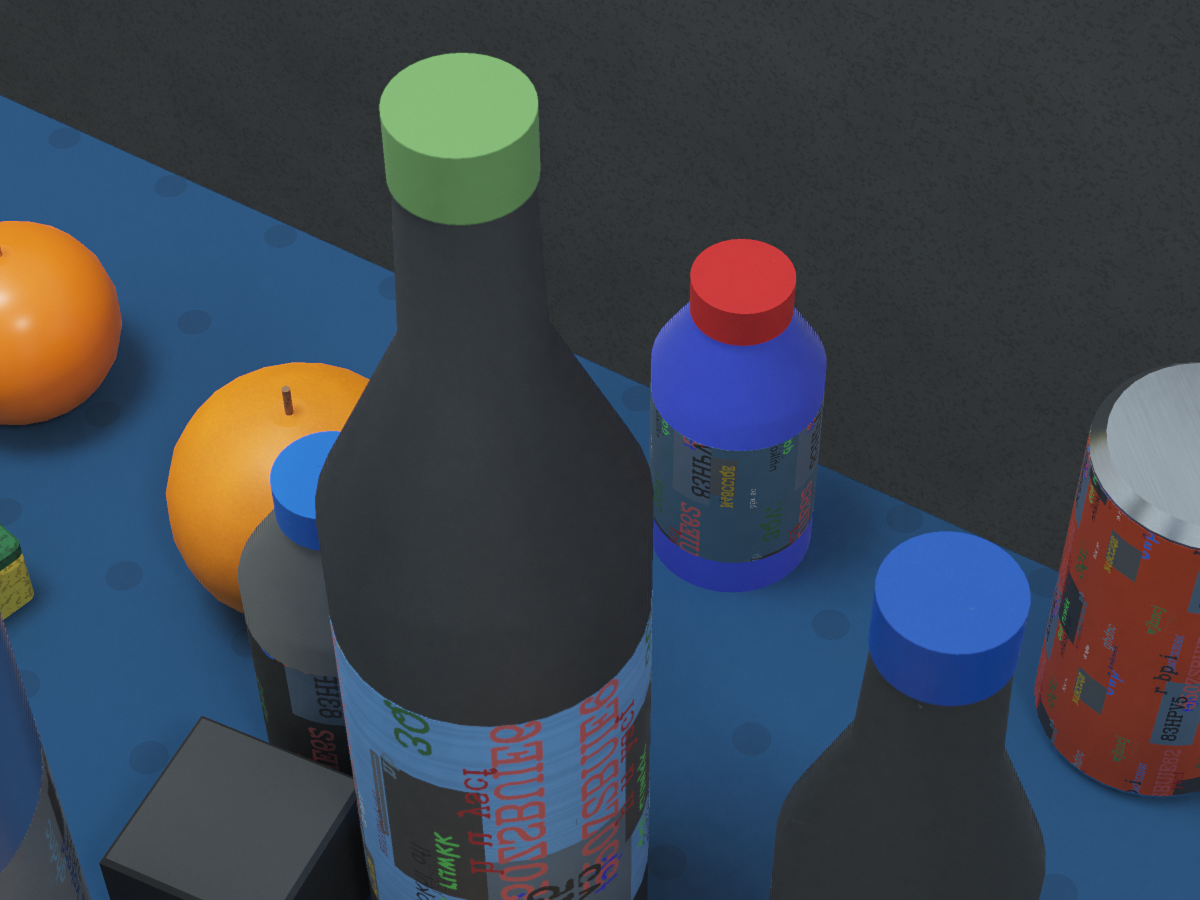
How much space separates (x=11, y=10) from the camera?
1.36m

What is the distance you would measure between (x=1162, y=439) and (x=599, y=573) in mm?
189

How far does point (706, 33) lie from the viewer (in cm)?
107.6

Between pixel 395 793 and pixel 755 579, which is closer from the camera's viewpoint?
pixel 395 793

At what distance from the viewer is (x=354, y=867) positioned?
0.68 metres

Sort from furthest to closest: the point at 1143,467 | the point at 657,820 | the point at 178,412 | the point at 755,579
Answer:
the point at 178,412 > the point at 755,579 > the point at 657,820 > the point at 1143,467

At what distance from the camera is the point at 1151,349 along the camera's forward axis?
1057 mm

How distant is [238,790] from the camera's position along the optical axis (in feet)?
2.16

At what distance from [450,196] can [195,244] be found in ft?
1.39

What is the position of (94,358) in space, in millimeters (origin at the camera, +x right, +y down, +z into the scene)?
(-162, -29, 790)

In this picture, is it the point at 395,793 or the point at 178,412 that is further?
the point at 178,412

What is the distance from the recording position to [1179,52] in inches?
37.15

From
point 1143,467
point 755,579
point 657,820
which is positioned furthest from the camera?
point 755,579

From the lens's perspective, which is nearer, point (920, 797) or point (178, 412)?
point (920, 797)

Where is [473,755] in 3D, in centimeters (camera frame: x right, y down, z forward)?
(-2.9, 7.0, 56.3)

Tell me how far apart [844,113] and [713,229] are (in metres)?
0.12

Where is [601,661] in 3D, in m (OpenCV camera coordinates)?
(0.000, 0.048, 0.553)

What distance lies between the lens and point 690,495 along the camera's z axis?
2.422 ft

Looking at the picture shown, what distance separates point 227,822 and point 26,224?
0.785 ft

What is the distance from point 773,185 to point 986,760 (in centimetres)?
64.4

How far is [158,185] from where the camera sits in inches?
35.06

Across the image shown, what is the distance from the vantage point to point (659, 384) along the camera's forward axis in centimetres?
71.8

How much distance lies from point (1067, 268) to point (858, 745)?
1.899ft
